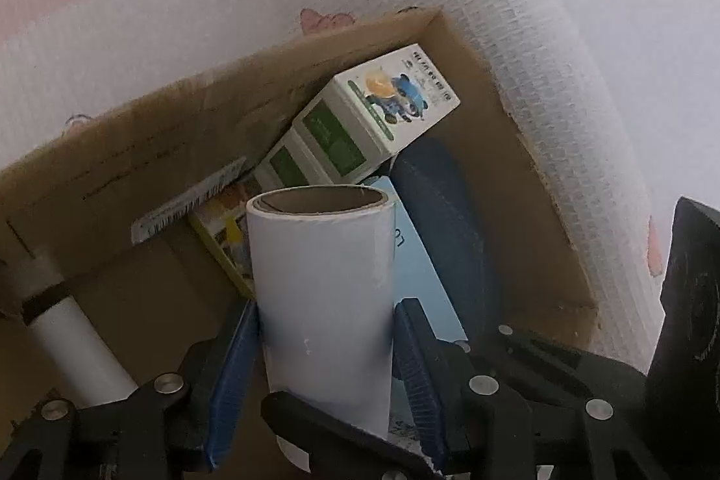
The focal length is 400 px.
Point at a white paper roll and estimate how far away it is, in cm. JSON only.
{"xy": [320, 241], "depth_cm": 9.8}
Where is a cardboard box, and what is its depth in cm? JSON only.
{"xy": [86, 171], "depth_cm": 11.2}
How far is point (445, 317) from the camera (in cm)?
23.9
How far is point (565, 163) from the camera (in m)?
0.23
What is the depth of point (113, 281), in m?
0.24
